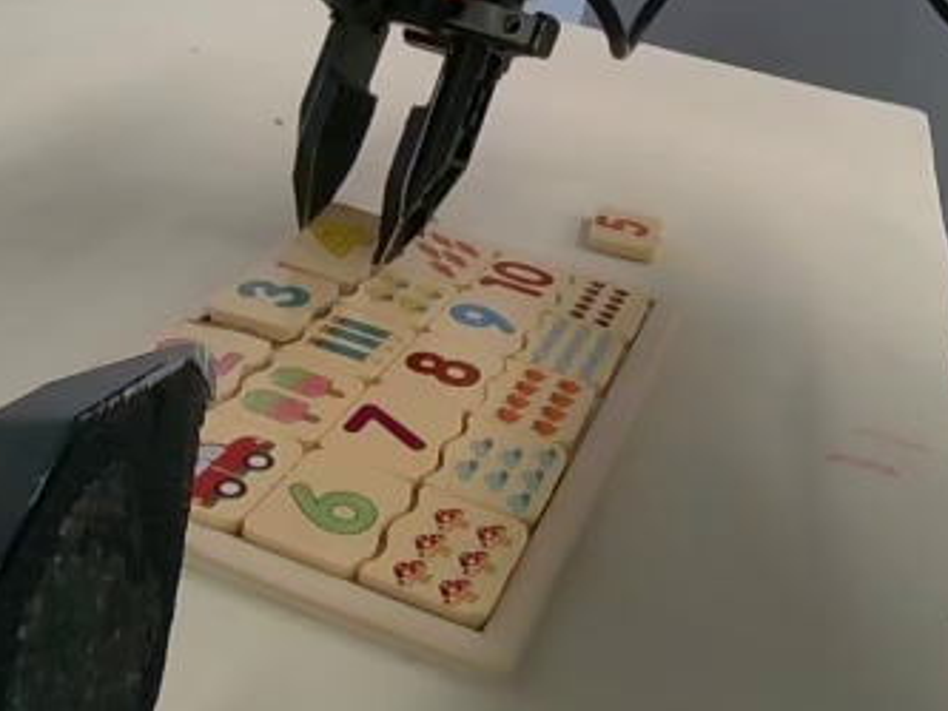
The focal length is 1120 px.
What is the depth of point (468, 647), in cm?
22.1
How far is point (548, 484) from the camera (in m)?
0.272
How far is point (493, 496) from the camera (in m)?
0.265
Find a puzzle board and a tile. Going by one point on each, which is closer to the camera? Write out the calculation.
Puzzle board: pixel (417, 425), depth ≈ 28.5 cm
Tile: pixel (328, 510), depth ≈ 24.8 cm
Compare the depths: 24.8 < 28.5
Answer: tile
